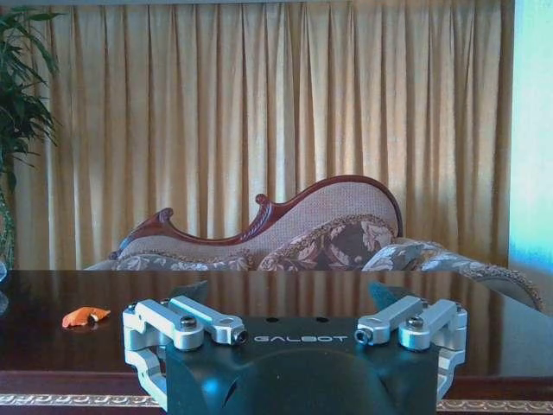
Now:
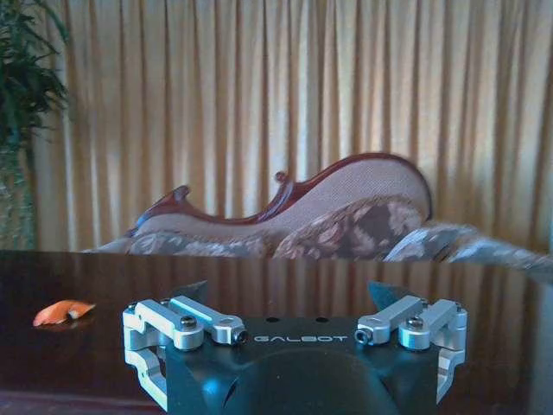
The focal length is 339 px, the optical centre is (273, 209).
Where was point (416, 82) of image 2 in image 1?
[384, 111]
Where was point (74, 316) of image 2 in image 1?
[96, 319]
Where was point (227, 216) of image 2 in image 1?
[210, 237]
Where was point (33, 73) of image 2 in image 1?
[20, 101]
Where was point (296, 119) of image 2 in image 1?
[275, 144]
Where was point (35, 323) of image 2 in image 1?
[64, 325]
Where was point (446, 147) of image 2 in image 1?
[413, 170]
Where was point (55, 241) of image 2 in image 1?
[35, 265]
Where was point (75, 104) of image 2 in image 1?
[59, 130]
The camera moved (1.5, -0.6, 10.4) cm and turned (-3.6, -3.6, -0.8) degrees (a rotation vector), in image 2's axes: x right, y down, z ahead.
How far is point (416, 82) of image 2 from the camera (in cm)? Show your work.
Match in image 1: (384, 111)
Lens distortion: small
With the camera's turn undone = (384, 111) rotated by (3.6, 3.6, 0.8) degrees = (412, 87)
Parallax in y = 87 − 82 = 5 px, too small to triangulate
Depth by eye ≈ 226.7 cm
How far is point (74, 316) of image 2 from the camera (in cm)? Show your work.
Match in image 1: (96, 319)
Lens distortion: small
With the camera's turn undone = (96, 319) rotated by (3.6, 3.6, 0.8) degrees = (124, 291)
Parallax in x = 124 − 74 = 50 px
Pixels from centre = 124 − 273 = -149 px
Depth = (focal length × move right − pixels from centre × move ahead) / parallax = (339 × 1.5 − (-149) × 10.4) / 50 = (508.5 − (-1549.6)) / 50 = 2058.1 / 50 = 41.2 cm
